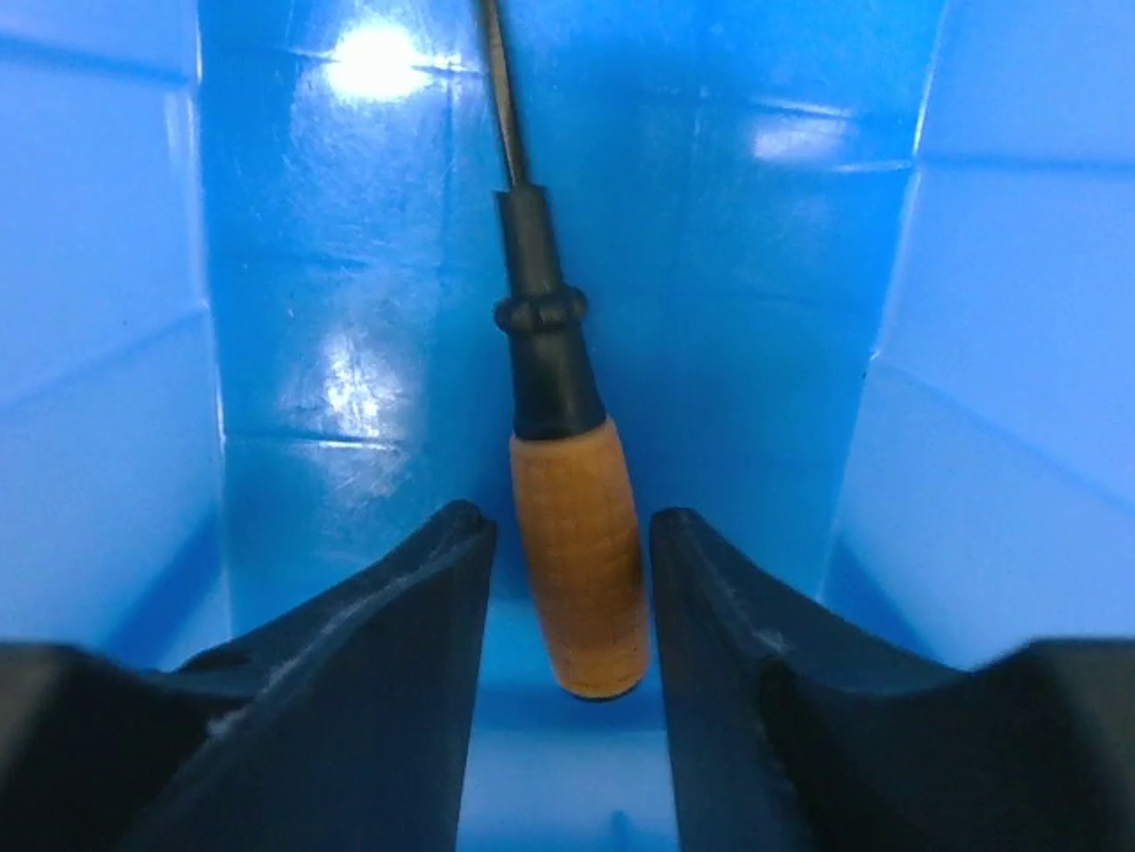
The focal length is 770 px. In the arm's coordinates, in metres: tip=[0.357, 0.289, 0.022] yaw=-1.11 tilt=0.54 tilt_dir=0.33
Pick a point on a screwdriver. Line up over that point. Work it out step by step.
Screwdriver: pixel (570, 480)
Going straight down, the gripper lands at: (567, 519)
Offset right in the picture ≈ 0.000 m
Offset up in the picture ≈ 0.015 m
Picture right, in the arm's axes = (cos(yaw), sin(yaw)) = (cos(-1.11), sin(-1.11)) = (0.445, -0.896)
Picture up, in the arm's axes = (-sin(yaw), cos(yaw)) = (0.896, 0.445)
Move = offset right × picture right + offset up × picture up = 0.000 × (0.445, -0.896) + 0.015 × (0.896, 0.445) = (0.013, 0.007) m
Goal = tip + move = (0.357, 0.289) + (0.013, 0.007) = (0.370, 0.296) m
Length of the move = √(0.013² + 0.007²) = 0.015 m
Lined up already (within 0.02 m)? 0.015 < 0.02, so yes
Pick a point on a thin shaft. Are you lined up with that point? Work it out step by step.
Thin shaft: pixel (502, 89)
Going straight down, the gripper lands at: (567, 519)
Offset right in the picture ≈ -0.010 m
Offset up in the picture ≈ 0.076 m
Picture right, in the arm's axes = (cos(yaw), sin(yaw)) = (cos(-1.11), sin(-1.11)) = (0.445, -0.896)
Picture up, in the arm's axes = (-sin(yaw), cos(yaw)) = (0.896, 0.445)
Move = offset right × picture right + offset up × picture up = -0.010 × (0.445, -0.896) + 0.076 × (0.896, 0.445) = (0.064, 0.043) m
Goal = tip + move = (0.357, 0.289) + (0.064, 0.043) = (0.421, 0.332) m
Length of the move = √(0.064² + 0.043²) = 0.077 m
Lined up (within 0.02 m)? 0.077 ≥ 0.02, so no
